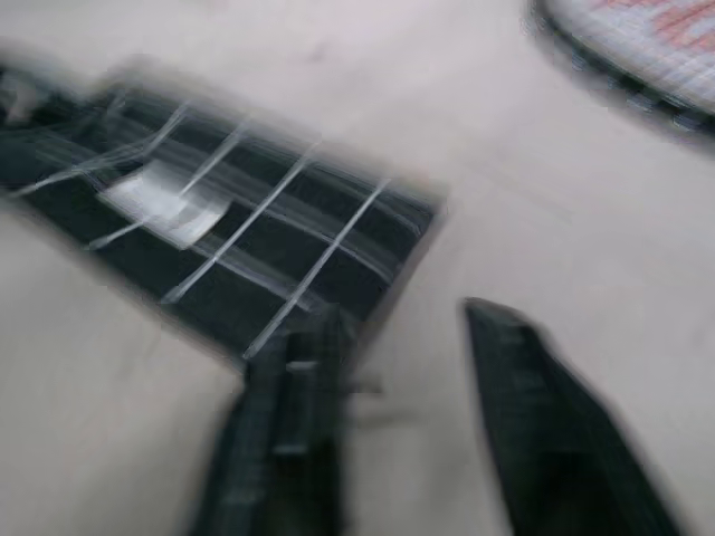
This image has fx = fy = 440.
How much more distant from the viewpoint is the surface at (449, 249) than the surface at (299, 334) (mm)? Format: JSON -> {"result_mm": 125}
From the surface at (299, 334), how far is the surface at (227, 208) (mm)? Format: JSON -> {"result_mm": 150}
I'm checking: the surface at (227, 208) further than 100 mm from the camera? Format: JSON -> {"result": true}
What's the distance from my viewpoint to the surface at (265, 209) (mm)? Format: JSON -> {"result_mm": 213}
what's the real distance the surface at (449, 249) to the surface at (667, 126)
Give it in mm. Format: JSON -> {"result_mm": 172}
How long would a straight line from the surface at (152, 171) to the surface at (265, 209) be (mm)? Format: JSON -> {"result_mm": 67}
